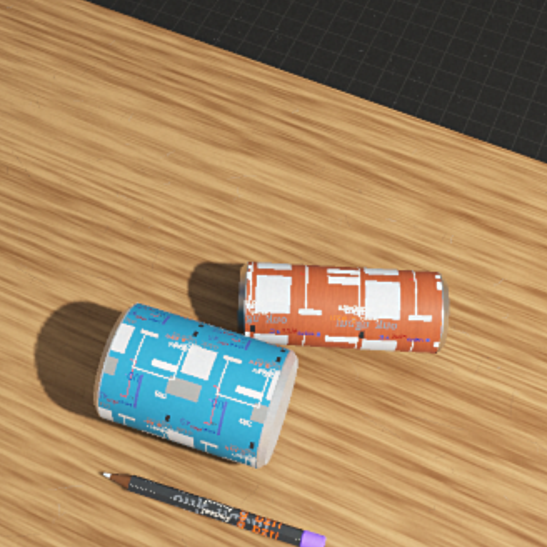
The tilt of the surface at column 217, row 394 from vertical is 64 degrees.
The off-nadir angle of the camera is 30 degrees.
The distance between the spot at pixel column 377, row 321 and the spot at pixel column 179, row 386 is 0.137m.
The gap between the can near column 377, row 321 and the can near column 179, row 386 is 0.008m.
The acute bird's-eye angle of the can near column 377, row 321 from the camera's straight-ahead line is 89 degrees.
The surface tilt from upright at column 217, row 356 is 81 degrees.
